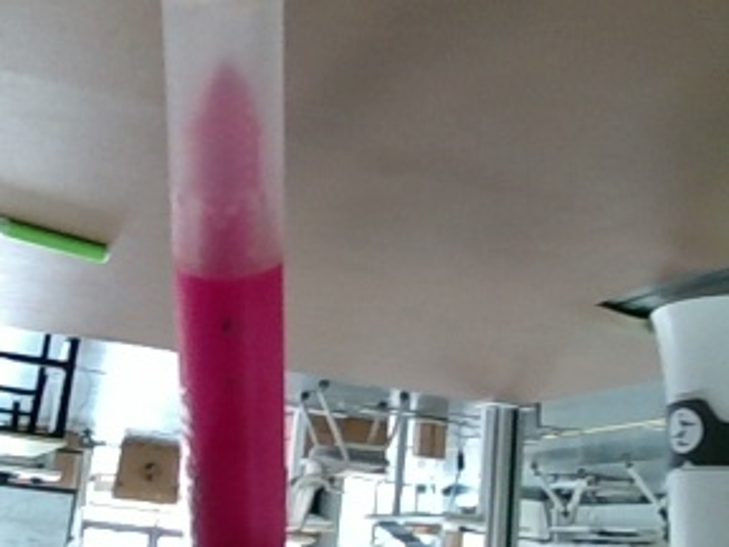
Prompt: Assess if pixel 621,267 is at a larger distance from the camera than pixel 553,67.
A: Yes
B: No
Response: A

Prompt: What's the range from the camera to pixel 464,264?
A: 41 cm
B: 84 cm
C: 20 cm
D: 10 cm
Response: B

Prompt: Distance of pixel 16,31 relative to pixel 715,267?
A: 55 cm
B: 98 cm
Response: A

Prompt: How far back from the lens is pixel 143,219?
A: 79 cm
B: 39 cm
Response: A

